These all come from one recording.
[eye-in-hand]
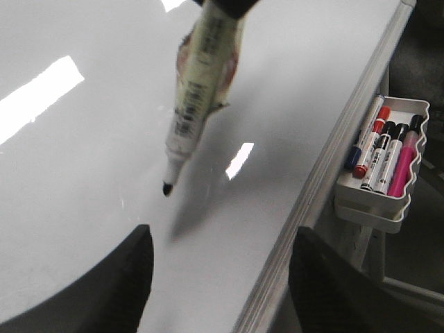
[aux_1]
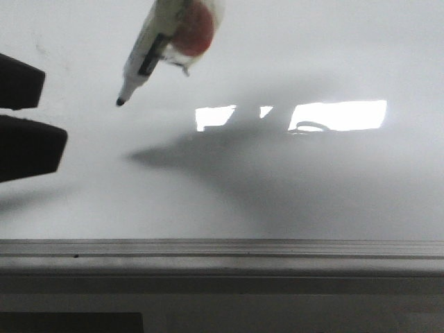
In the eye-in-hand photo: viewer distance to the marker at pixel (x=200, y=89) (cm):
15.8
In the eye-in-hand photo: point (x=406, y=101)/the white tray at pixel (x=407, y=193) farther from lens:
point (x=406, y=101)
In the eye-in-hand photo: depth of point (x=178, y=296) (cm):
17.8
